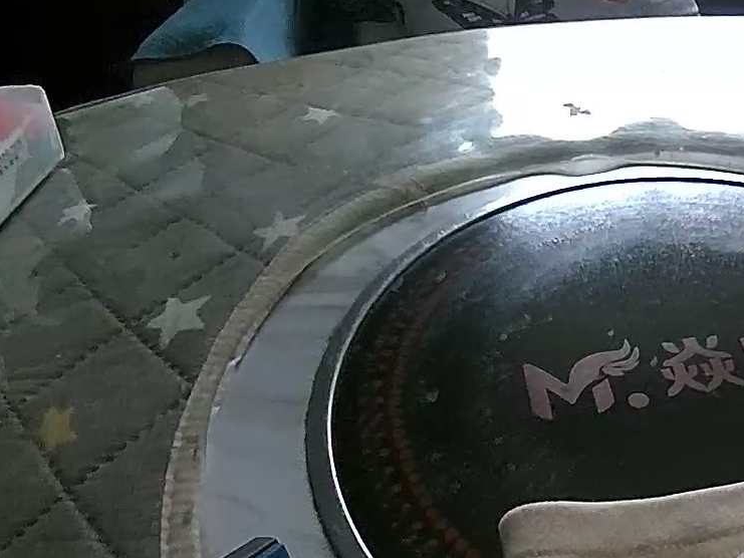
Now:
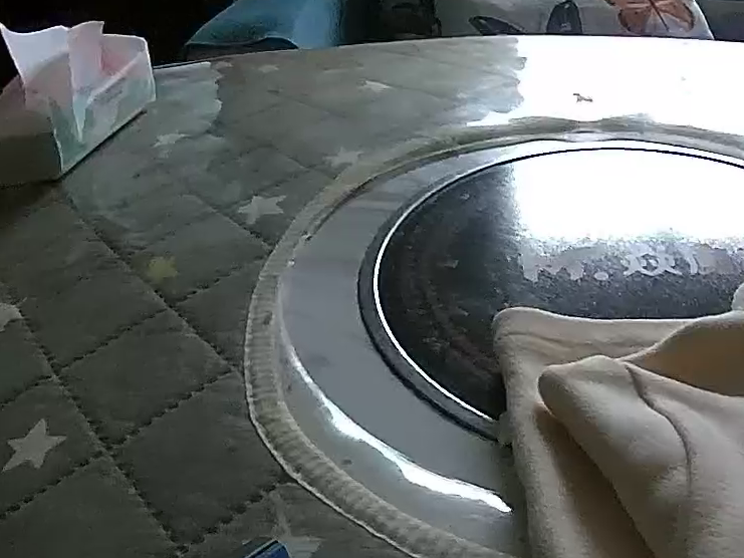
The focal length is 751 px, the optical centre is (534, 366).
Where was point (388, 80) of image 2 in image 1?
[336, 105]
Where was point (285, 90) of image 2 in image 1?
[214, 130]
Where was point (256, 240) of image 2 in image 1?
[171, 374]
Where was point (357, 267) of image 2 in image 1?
[303, 410]
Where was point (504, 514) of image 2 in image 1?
out of view
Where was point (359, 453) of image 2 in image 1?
out of view
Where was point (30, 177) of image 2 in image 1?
out of view
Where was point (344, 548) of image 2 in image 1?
out of view
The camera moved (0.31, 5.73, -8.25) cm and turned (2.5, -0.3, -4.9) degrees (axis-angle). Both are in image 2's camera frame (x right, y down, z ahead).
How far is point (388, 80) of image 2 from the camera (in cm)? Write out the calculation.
Same point in image 1: (336, 105)
Lens distortion: too large to triangulate
Estimated depth ≈ 47.1 cm
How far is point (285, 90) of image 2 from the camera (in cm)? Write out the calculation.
Same point in image 1: (214, 130)
Lens distortion: too large to triangulate
Estimated depth ≈ 46.3 cm
